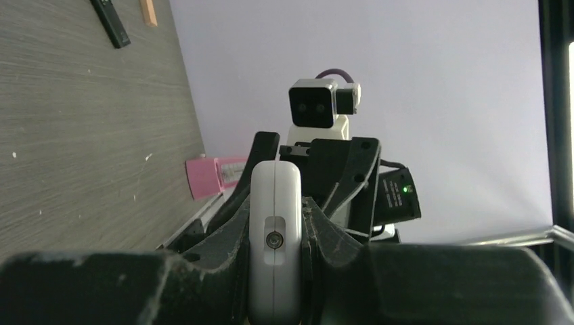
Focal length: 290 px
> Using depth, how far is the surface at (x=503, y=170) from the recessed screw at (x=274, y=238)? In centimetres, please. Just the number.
94.1
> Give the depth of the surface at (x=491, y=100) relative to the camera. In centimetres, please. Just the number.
77.6
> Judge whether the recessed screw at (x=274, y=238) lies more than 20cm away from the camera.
no
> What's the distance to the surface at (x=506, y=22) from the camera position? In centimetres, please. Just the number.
74.1
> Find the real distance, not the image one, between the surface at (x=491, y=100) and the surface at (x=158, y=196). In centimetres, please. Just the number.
85.0
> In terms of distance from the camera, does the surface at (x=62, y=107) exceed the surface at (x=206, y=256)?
yes
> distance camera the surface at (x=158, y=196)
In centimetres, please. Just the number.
52.3
